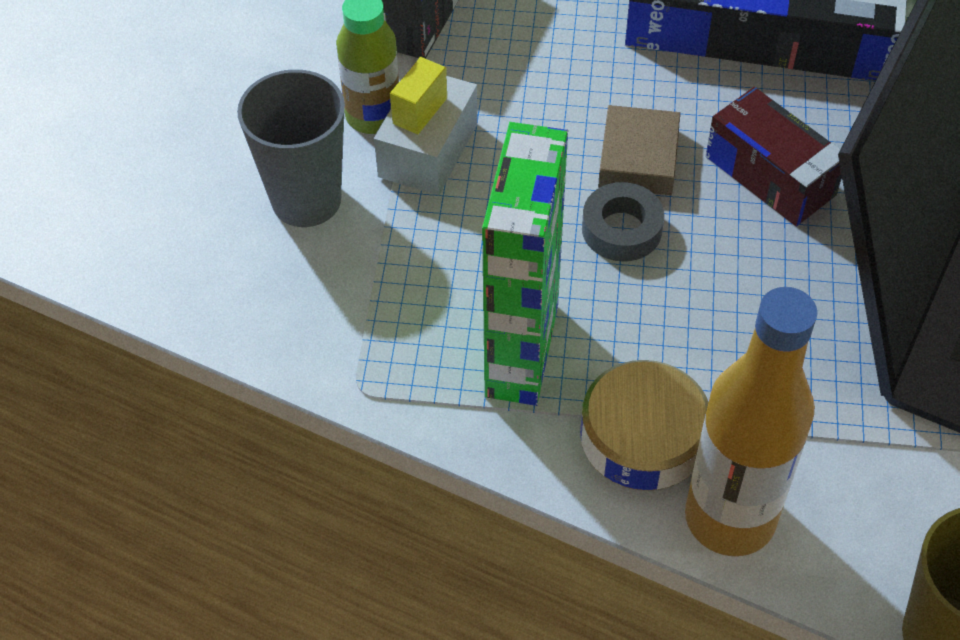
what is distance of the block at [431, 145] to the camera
about 1082 mm
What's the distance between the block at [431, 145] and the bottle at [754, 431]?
about 375 mm
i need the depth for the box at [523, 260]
about 871 mm
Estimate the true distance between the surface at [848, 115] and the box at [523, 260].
about 407 mm
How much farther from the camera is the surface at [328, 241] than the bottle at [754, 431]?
about 269 mm
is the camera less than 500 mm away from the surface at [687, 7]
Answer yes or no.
no
